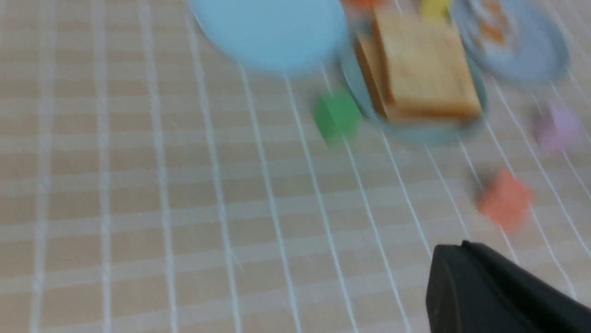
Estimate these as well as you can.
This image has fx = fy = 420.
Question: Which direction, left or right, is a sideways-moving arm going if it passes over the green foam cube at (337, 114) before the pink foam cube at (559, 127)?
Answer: right

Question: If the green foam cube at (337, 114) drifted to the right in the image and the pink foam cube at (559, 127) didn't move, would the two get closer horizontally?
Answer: yes

